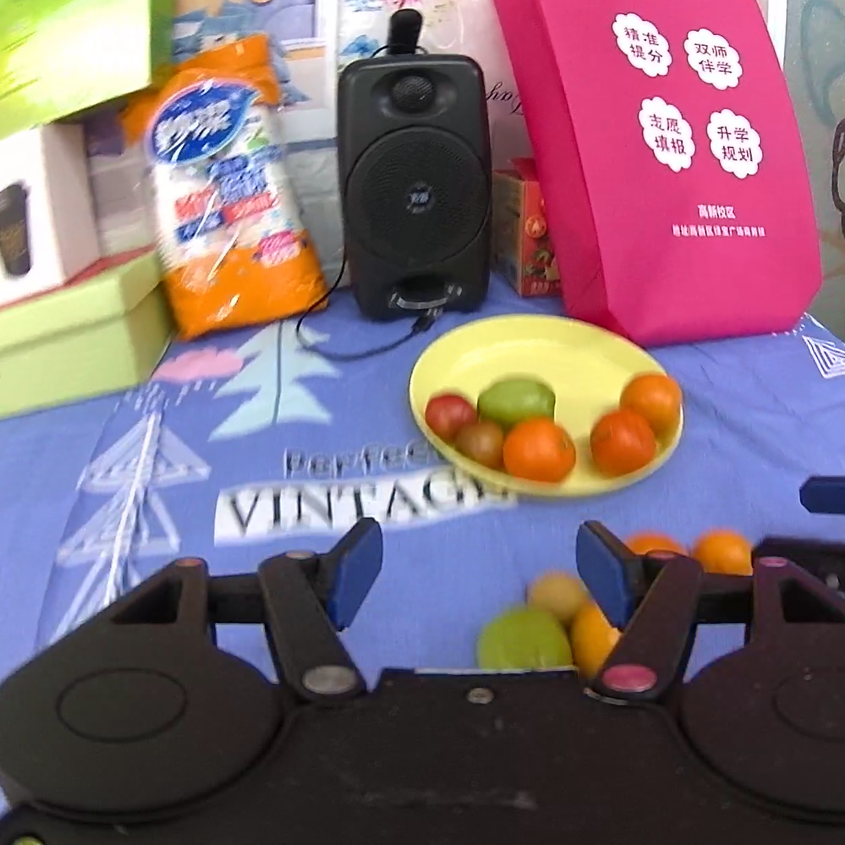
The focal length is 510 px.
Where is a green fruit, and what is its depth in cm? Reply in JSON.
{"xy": [517, 401], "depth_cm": 30.6}
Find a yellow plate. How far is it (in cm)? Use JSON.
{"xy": [569, 349], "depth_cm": 41.0}
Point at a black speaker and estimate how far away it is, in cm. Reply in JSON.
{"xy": [414, 184], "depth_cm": 38.7}
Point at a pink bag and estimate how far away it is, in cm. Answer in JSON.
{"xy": [665, 153], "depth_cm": 39.1}
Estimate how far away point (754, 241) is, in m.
0.433
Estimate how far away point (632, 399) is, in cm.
31.7
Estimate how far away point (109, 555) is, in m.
0.224
